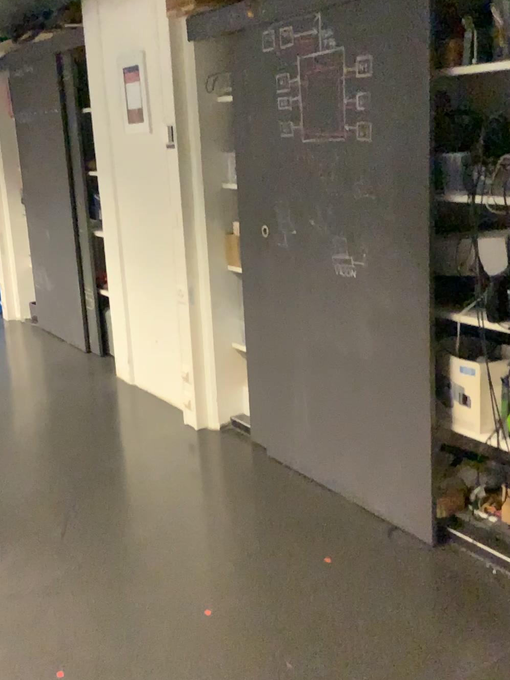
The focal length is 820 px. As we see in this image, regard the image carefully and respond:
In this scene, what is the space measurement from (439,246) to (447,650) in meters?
1.33

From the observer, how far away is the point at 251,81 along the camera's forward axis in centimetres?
333

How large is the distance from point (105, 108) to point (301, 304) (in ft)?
6.50

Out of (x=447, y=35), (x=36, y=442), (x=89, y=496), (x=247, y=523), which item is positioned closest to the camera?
(x=447, y=35)

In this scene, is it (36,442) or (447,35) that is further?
(36,442)

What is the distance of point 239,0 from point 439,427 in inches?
77.7

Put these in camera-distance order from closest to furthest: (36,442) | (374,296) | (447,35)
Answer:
(447,35)
(374,296)
(36,442)

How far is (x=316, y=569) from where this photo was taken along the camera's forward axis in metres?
2.84

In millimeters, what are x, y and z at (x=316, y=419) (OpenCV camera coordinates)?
(254, 328, 3411)

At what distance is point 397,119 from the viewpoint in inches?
106

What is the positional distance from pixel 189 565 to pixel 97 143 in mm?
2802

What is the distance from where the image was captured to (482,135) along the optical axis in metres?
2.89

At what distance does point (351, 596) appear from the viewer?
8.79 feet

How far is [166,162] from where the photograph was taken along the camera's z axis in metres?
3.90

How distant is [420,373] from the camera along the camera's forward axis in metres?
2.87

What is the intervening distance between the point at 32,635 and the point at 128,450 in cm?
147

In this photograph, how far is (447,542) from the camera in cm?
298

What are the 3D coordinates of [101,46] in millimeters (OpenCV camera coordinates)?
(-862, -1649, 4478)

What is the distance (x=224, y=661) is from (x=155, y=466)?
1.47 metres

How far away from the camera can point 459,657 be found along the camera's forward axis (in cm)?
236

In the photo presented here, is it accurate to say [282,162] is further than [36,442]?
No

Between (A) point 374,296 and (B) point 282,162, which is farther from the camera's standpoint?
(B) point 282,162

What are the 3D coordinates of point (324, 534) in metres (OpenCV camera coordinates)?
(0.25, 0.72, 3.08)
